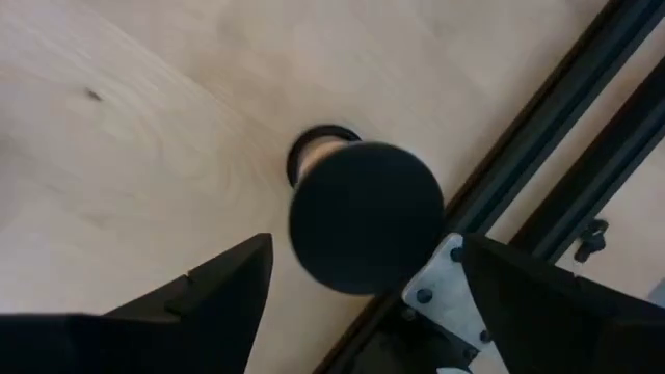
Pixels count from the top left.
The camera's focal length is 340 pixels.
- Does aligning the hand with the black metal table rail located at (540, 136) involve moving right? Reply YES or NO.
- YES
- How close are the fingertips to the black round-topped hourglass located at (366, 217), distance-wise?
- The fingertips are 0.016 meters from the black round-topped hourglass located at (366, 217).
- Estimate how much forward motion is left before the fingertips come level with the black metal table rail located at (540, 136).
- 0.089 meters more.
